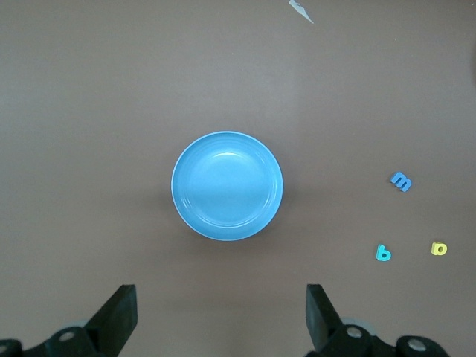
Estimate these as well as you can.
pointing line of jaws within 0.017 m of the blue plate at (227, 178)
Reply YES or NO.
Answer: NO
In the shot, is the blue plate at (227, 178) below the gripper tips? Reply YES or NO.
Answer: NO
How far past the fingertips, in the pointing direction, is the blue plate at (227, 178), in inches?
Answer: 14.5 in
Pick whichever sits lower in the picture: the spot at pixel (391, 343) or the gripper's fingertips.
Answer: the spot at pixel (391, 343)
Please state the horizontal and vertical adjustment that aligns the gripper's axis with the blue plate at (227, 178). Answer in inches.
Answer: 0.6 in left, 1.4 in up
